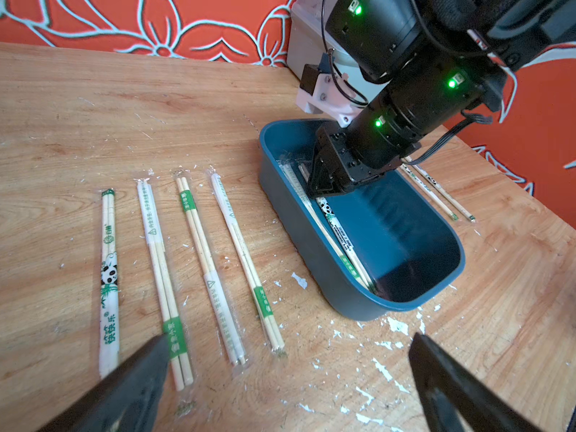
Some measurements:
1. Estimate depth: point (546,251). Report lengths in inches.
16.3 inches
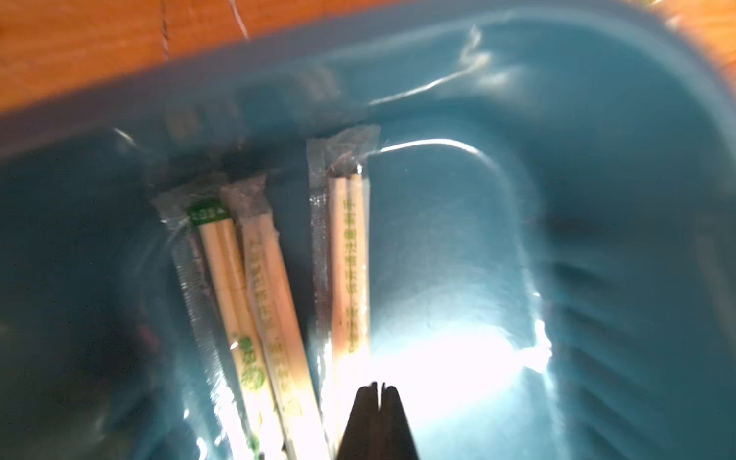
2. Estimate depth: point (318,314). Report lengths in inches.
4.6 inches
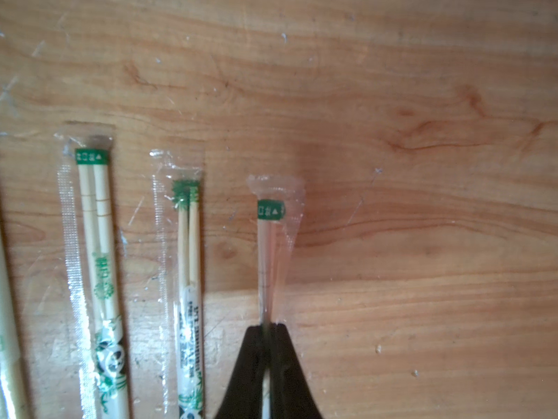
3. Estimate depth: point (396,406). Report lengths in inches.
5.6 inches
